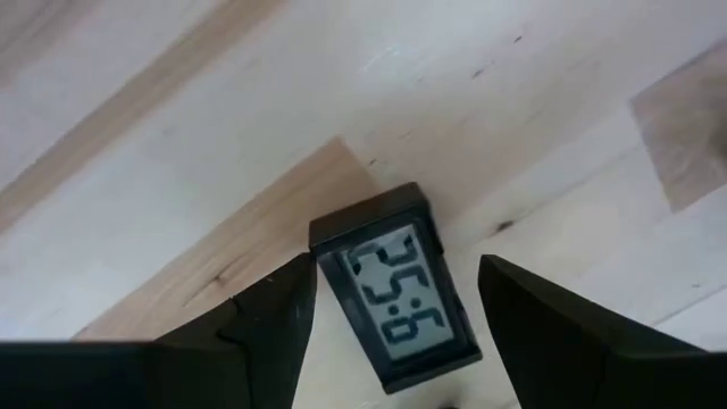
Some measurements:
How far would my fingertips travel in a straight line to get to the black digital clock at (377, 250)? 1.4 cm
